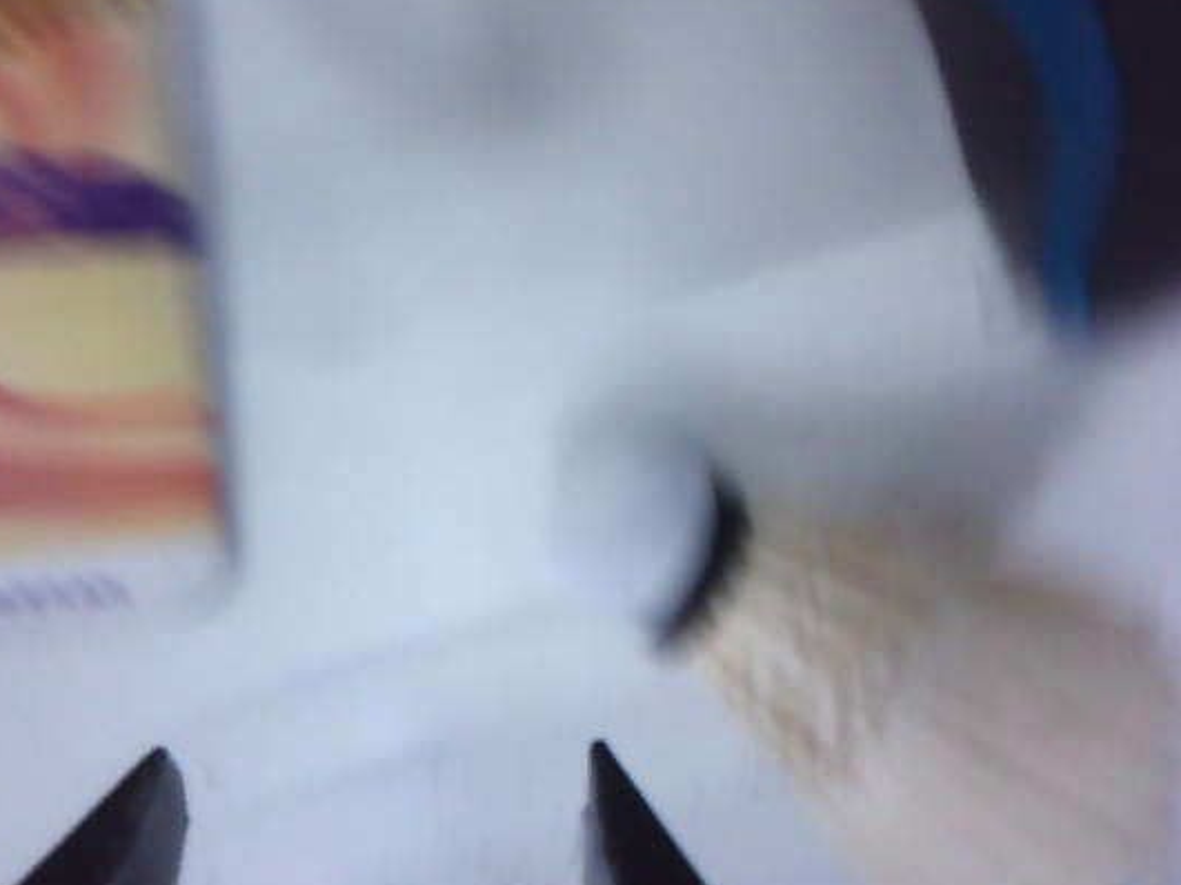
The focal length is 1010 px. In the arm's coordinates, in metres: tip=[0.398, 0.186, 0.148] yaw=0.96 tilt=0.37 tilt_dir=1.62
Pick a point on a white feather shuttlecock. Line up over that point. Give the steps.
White feather shuttlecock: at (970, 721)
Going straight down, the gripper lands at: (315, 480)
Offset right in the picture ~ 0.127 m
Offset up in the picture ~ -0.065 m
Picture right, in the arm's axes = (cos(yaw), sin(yaw)) = (cos(0.96), sin(0.96)) = (0.574, 0.819)
Picture up, in the arm's axes = (-sin(yaw), cos(yaw)) = (-0.819, 0.574)
Move = offset right * picture right + offset up * picture up = 0.127 * (0.574, 0.819) + (-0.065) * (-0.819, 0.574) = (0.126, 0.067) m
Goal = tip + move = (0.398, 0.186) + (0.126, 0.067) = (0.524, 0.253) m
Distance to move = sqrt(0.126**2 + 0.067**2) = 0.143 m
Lined up already (within 0.02 m)? 0.143 >= 0.02, so no
